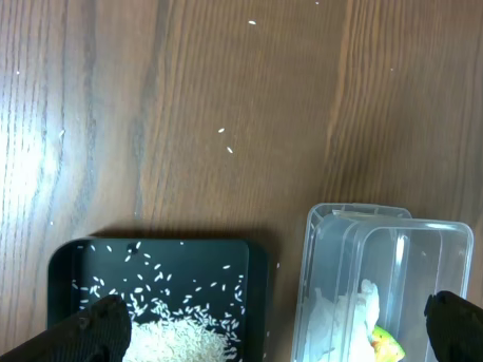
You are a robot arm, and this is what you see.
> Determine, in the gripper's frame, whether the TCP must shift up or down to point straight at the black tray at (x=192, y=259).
down
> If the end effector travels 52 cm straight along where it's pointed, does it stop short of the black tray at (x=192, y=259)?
no
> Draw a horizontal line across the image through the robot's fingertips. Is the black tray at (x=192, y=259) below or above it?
above
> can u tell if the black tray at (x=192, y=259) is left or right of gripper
left
